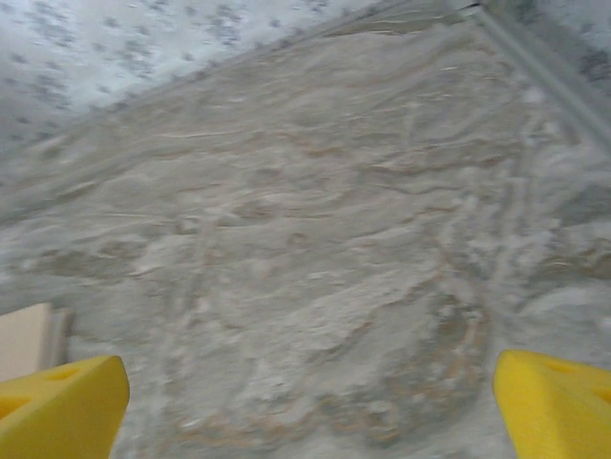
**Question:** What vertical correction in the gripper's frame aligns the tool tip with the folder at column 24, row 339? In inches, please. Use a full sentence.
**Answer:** The up/down offset of the folder at column 24, row 339 from the tool axis, in gripper coordinates, is 5.5in down.

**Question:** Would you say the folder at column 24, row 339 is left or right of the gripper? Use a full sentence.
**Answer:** To bring the tool in line with the folder at column 24, row 339, nudge it left.

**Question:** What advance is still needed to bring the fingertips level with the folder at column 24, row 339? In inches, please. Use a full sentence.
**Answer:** Along the gripper's pointing direction, the folder at column 24, row 339 lies ahead of the fingertips by 6.6in.

